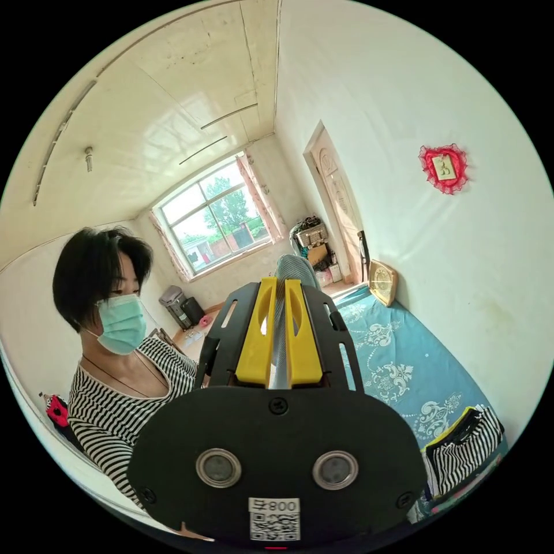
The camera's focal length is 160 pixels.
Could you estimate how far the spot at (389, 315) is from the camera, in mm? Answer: 1200 millimeters
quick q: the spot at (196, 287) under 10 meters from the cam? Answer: Yes
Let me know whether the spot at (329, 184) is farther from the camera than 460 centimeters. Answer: No
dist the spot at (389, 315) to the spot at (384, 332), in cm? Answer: 20.8 centimeters
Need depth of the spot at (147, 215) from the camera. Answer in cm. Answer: 343.6 centimeters
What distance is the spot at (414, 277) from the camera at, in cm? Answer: 93.7 centimeters
